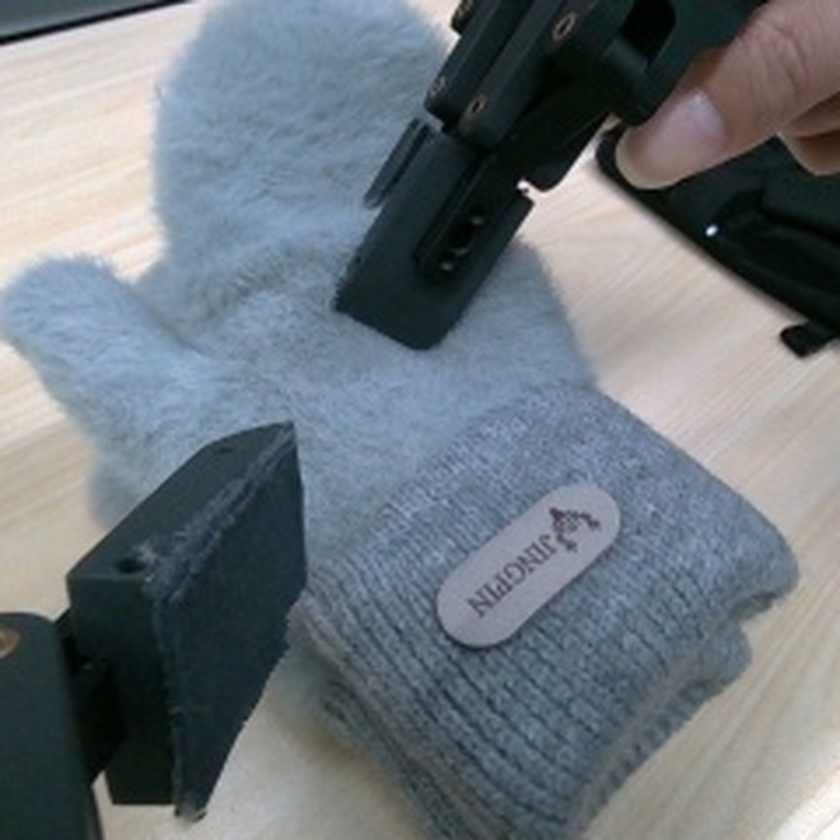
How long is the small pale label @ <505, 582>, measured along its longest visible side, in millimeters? 40 millimeters
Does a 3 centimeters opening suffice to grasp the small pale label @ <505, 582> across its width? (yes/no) yes
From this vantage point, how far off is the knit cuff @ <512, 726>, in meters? 0.120 meters
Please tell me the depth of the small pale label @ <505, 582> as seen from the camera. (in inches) 5.3 inches
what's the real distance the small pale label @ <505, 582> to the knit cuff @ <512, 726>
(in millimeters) 24 millimeters
